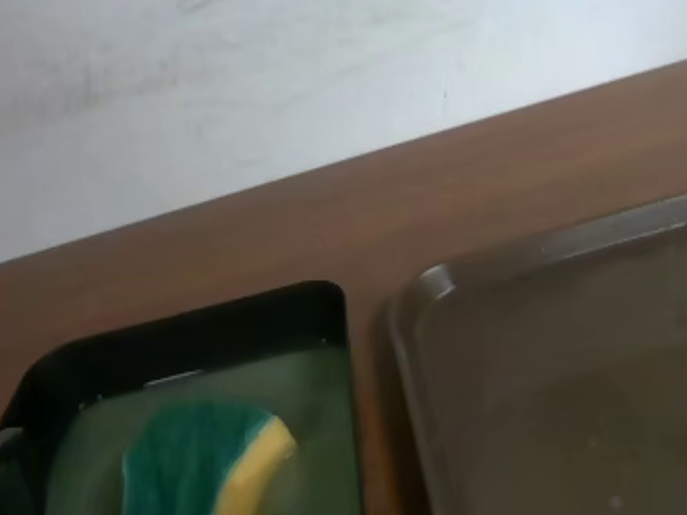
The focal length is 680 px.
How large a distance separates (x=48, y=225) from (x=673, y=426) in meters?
0.551

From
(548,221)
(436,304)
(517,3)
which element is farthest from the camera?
(517,3)

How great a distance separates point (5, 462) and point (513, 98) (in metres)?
0.602

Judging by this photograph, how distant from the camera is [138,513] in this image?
289 mm

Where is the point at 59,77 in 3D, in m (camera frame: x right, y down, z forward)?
(-0.238, -0.151, 0.569)

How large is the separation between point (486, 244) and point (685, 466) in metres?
0.207

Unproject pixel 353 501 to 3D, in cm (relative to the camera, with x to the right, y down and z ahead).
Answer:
(0.5, 10.7, 30.3)

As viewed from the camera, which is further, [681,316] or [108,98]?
[108,98]

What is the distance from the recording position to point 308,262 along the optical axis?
1.610 ft

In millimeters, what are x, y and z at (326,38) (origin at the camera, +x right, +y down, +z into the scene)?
(-14, -190, 578)

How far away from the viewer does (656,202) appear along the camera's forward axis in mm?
407

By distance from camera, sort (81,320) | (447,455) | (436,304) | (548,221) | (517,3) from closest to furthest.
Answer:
(447,455), (436,304), (548,221), (81,320), (517,3)

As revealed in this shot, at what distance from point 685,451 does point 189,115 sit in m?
0.473

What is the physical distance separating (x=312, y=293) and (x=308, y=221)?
0.557 ft

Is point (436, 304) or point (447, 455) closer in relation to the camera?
point (447, 455)

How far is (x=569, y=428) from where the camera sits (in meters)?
0.302

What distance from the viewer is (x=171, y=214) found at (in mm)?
633

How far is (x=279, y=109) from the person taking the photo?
60.5 cm

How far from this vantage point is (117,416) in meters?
0.396

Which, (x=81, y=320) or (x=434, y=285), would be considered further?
(x=81, y=320)

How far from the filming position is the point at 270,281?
0.485m

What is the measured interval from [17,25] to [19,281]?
0.214m

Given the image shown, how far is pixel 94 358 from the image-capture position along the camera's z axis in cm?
40.5
